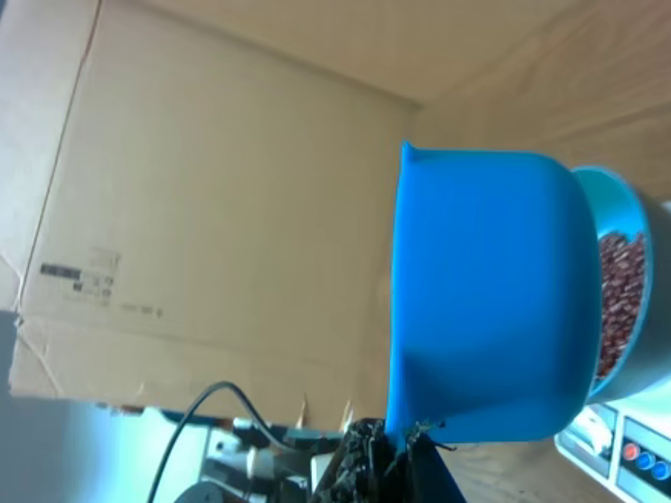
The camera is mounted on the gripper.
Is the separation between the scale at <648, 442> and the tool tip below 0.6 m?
Yep
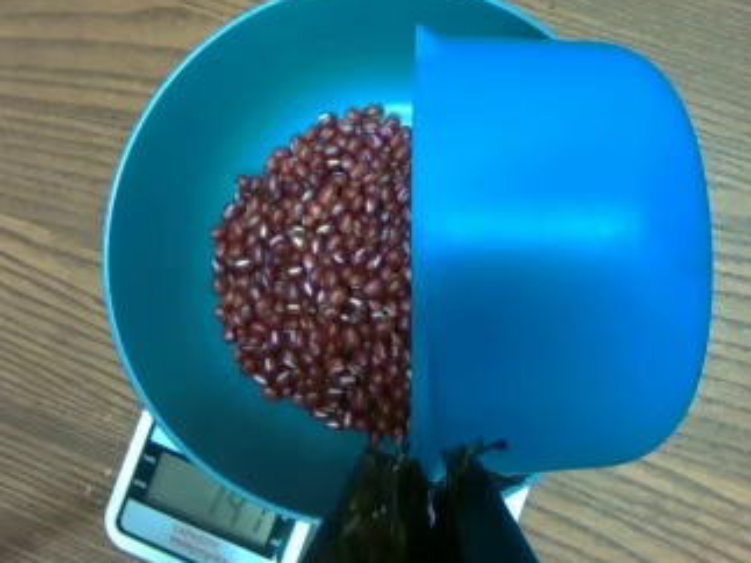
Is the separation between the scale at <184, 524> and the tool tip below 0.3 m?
Yep
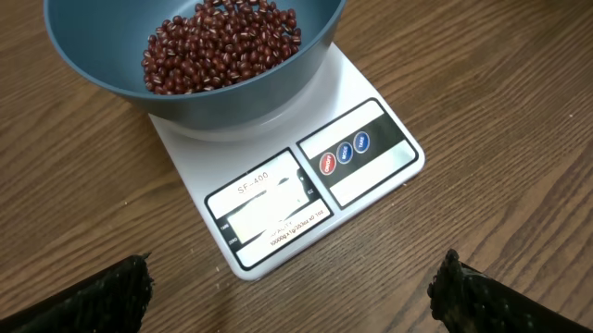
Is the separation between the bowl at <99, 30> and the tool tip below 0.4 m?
Yep
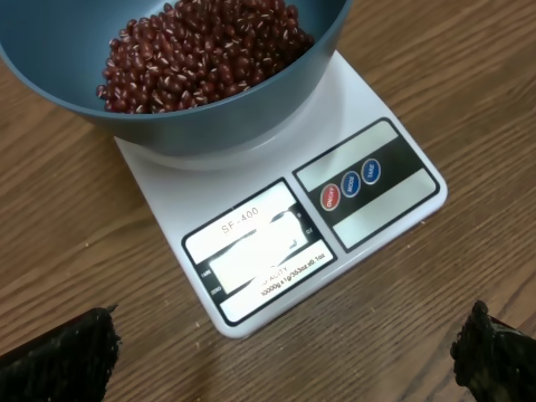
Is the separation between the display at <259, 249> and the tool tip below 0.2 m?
Yep
